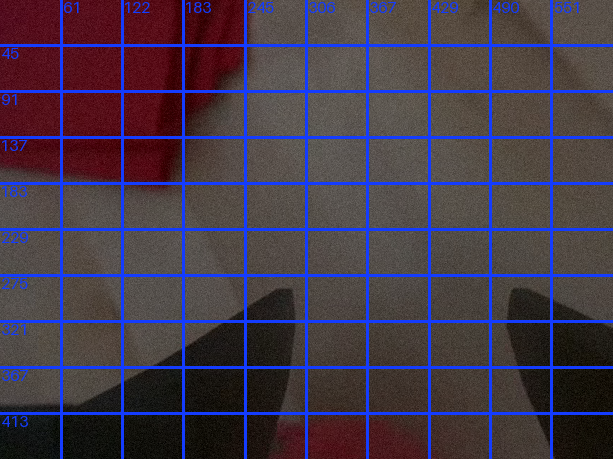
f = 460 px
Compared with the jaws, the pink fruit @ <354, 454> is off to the left.
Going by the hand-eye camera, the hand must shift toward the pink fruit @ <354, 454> down.
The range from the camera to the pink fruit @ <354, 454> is 149 mm.
